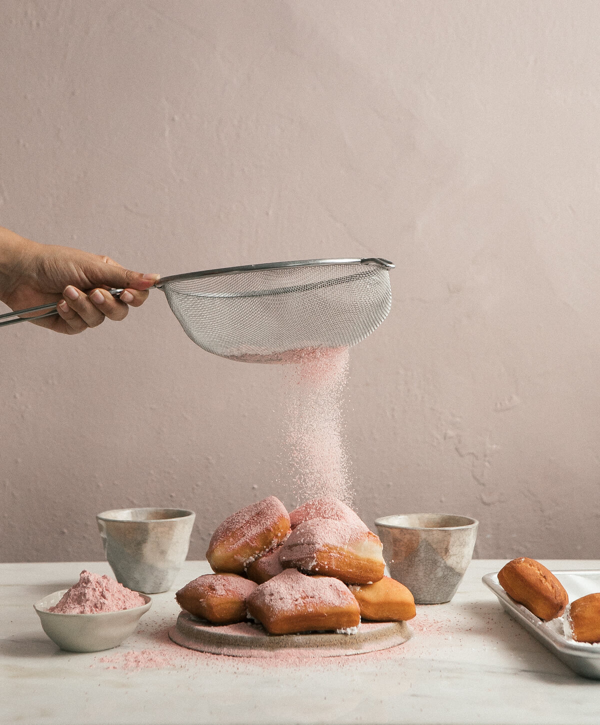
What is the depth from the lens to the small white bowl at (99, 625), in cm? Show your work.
Edges: (35, 602), (149, 609)
Real size parallel to the image plane ≈ 11.4 cm
Size in pixels = sqrt((149 - 35)^2 + (609 - 602)^2) = 114 px
Focal length ≈ 670 px
Distance = focal length * real size / size in pixels = 670 * 11.4 / 114 = 67.0 cm
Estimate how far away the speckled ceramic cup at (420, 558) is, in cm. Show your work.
Edges: (374, 523), (478, 523)
Real size parallel to the image plane ≈ 13.2 cm
Size in pixels = 478 - 374 = 104 px
Distance = focal length * real size / size in pixels = 670 * 13.2 / 104 = 85.0 cm
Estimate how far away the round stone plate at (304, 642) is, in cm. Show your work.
Edges: (168, 630), (403, 642)
Real size parallel to the image plane ≈ 23.8 cm
Size in pixels = sqrt((403 - 168)^2 + (642 - 630)^2) = 235 px
Distance = focal length * real size / size in pixels = 670 * 23.8 / 235 = 67.9 cm
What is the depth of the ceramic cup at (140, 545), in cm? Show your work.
Edges: (96, 518), (195, 518)
Real size parallel to the image plane ≈ 13.1 cm
Size in pixels = 195 - 96 = 99 px
Distance = focal length * real size / size in pixels = 670 * 13.1 / 99 = 88.7 cm
